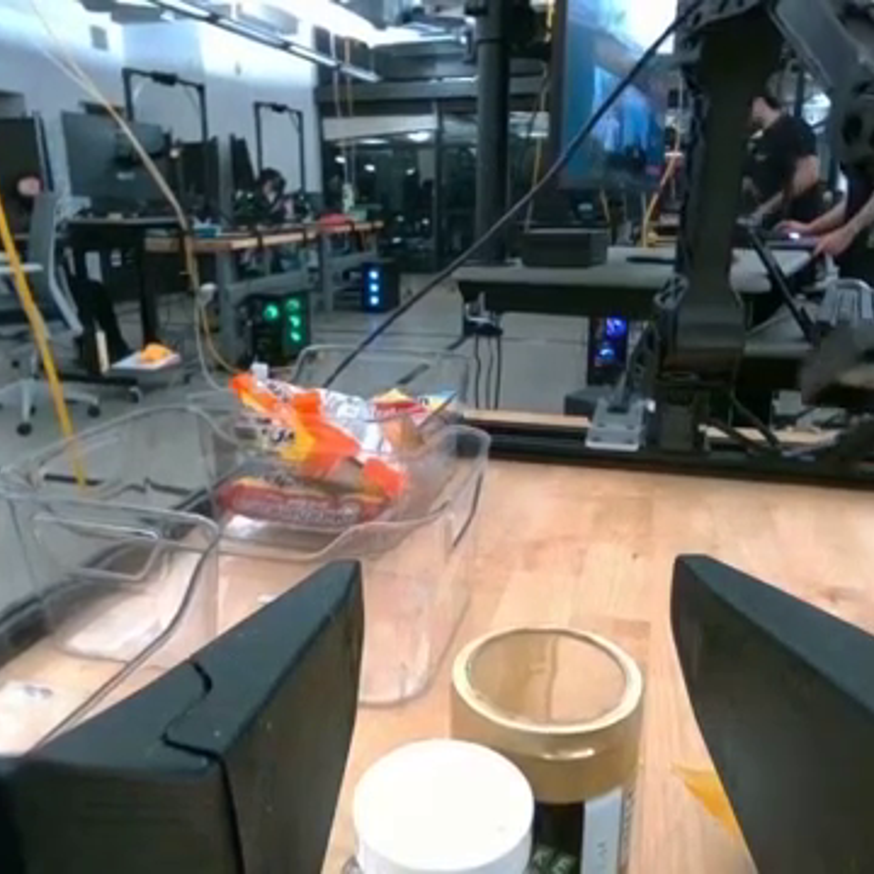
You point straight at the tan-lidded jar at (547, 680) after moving 2.4 centimeters right and 10.1 centimeters down.
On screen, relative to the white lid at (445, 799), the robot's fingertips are higher.
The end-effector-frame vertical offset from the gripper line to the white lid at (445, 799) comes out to 9.1 centimeters down.
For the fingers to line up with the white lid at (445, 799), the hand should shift 0.9 centimeters left.
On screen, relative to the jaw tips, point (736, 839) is lower.
